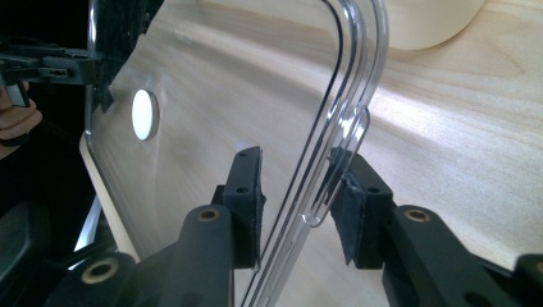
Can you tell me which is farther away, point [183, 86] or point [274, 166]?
point [183, 86]
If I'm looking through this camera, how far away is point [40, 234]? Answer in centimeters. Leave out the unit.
25.9
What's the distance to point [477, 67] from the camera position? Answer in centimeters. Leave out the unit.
12.8
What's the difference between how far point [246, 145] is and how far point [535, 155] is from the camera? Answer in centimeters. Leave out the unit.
8.4
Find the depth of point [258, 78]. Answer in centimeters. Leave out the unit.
20.5
